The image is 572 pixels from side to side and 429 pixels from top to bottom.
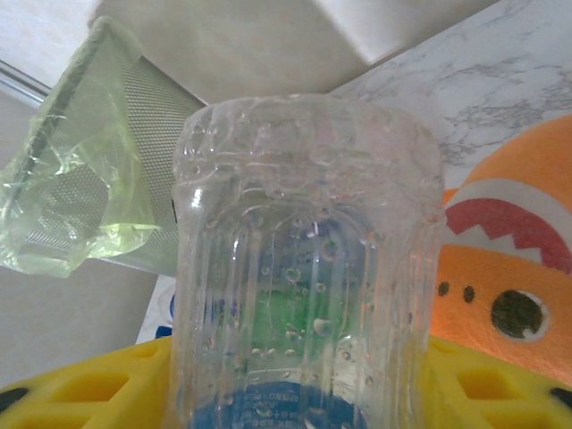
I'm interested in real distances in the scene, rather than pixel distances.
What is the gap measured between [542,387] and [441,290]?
0.416 ft

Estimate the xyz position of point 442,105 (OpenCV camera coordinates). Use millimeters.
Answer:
(160, -114, 356)

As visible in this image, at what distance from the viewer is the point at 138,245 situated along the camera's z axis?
350mm

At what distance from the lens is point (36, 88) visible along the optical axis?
664mm

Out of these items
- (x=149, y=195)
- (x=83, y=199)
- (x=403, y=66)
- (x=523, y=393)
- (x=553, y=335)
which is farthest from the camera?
(x=403, y=66)

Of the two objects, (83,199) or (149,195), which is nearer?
(83,199)

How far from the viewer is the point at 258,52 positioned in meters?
0.495

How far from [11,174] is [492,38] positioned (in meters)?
0.449

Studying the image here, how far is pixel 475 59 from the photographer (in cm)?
34.9

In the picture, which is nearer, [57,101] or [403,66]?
[57,101]

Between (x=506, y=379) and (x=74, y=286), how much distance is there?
765 mm

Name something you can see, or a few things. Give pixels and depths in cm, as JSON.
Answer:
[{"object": "orange fish toy", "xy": [509, 259], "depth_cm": 17.3}]

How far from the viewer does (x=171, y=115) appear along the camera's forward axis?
0.354 m

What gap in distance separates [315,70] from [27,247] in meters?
0.411

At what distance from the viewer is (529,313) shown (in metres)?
0.161

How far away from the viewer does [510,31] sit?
1.090 ft

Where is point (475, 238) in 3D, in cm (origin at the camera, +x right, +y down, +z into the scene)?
(10.1, 1.1, 18.7)

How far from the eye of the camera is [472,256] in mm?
182
